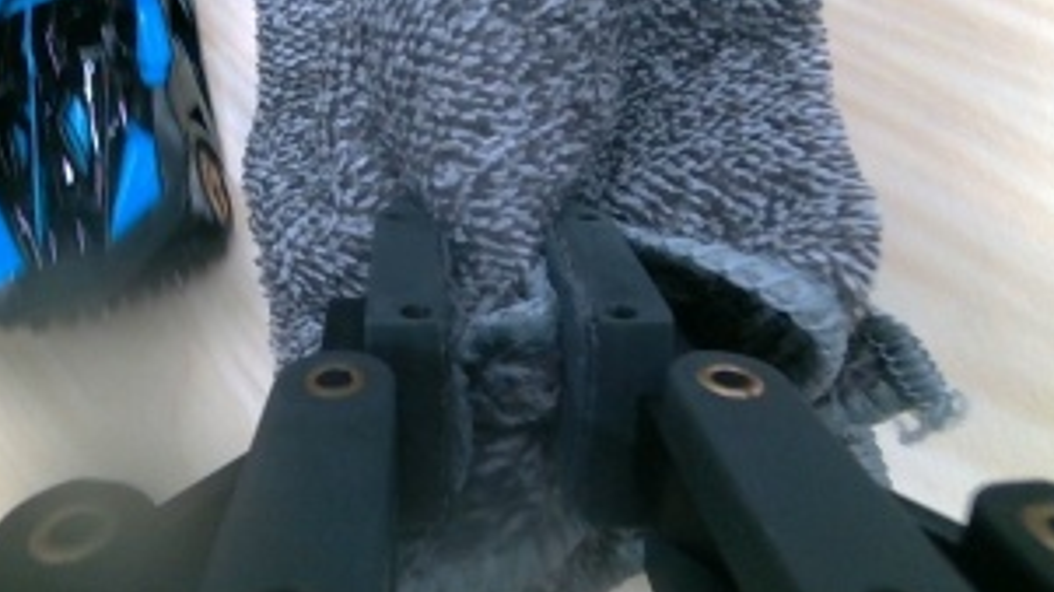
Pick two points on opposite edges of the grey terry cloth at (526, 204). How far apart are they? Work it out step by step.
Physical size: about 6.9 cm
Opposite edges: (260, 263), (842, 135)
Size in the image = sqrt((842 - 260)^2 + (263 - 135)^2) = 596 px
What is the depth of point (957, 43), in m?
0.182
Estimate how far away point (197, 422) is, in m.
0.174
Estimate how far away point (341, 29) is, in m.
0.103
